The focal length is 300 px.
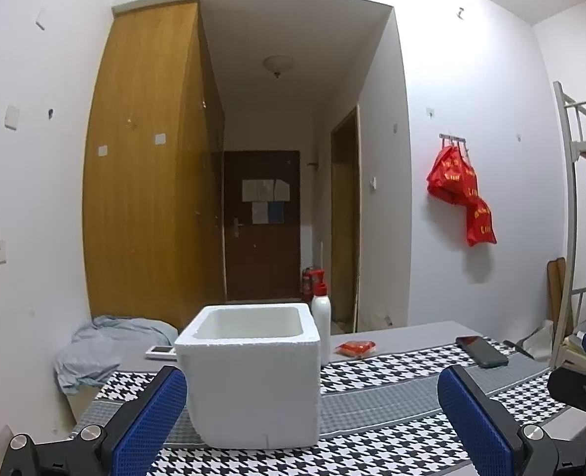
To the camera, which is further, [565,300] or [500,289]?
[500,289]

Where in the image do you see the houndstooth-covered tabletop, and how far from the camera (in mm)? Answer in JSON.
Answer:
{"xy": [358, 439], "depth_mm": 347}

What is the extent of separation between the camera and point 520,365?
482 millimetres

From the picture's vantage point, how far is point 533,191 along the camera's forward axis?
67.68 inches

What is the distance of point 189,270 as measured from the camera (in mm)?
1889

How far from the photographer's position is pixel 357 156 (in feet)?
7.896

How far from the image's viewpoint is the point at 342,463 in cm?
29.8

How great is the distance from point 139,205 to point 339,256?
2.142 m

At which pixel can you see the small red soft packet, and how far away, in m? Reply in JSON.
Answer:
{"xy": [357, 347], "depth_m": 0.630}

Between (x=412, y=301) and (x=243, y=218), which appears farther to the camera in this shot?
(x=243, y=218)

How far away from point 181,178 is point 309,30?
1532 millimetres

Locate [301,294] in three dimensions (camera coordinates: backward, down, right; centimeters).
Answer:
(-421.9, 79.6, 12.0)

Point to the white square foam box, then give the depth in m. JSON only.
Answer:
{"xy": [255, 375], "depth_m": 0.326}

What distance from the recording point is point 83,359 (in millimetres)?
1040

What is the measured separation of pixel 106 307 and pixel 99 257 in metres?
0.288

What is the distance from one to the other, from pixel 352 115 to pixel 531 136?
1.505m

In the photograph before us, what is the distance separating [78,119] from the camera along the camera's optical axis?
1.295 m

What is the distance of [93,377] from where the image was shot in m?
0.988

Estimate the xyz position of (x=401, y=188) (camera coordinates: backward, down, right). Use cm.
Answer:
(-170.1, -30.6, 63.1)

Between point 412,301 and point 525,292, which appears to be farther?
point 525,292
